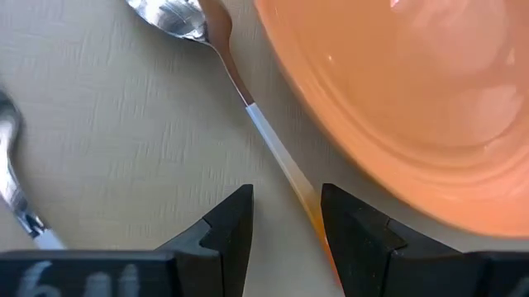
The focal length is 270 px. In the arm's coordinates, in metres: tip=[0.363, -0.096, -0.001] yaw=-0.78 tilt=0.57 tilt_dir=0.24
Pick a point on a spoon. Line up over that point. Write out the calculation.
Spoon: at (183, 18)
Spot straight below the gripper: (284, 196)
Error right in the picture ~ -0.045 m
Error up in the picture ~ 0.067 m
Picture right, in the arm's axes = (cos(yaw), sin(yaw)) = (cos(-0.78), sin(-0.78)) = (0.711, -0.703)
Picture up, in the arm's axes = (-sin(yaw), cos(yaw)) = (0.703, 0.711)
Move = error right * picture right + error up * picture up = -0.045 * (0.711, -0.703) + 0.067 * (0.703, 0.711) = (0.015, 0.079) m
Target = tip + move = (0.363, -0.096) + (0.015, 0.079) = (0.378, -0.017) m
Length of the move = sqrt(0.015**2 + 0.079**2) = 0.080 m
Lined up already (within 0.02 m)? 0.080 >= 0.02, so no
